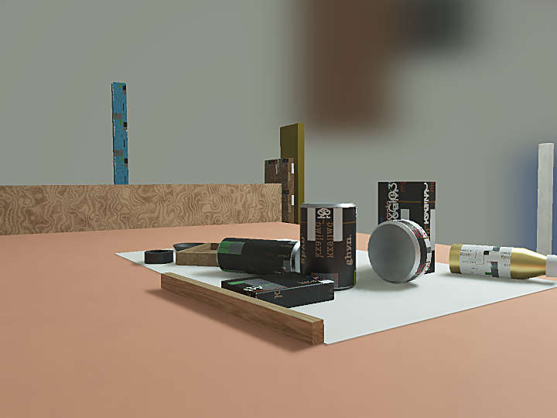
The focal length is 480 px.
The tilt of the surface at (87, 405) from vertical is 90°.
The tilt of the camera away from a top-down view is 87°.
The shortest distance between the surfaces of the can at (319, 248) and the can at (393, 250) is 3.4 centimeters.
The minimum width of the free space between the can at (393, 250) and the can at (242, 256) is 8.6 centimeters.
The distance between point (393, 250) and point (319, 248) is 11.0 centimeters.
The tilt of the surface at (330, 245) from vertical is 0°.
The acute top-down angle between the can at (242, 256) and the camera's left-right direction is 29°.
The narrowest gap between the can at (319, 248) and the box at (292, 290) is 0.7 centimeters.
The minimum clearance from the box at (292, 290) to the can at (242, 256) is 4.0 centimeters.
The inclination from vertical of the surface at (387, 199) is 0°.
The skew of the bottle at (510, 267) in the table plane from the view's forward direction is 56°.
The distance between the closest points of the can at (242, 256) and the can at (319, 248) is 1.5 centimeters.
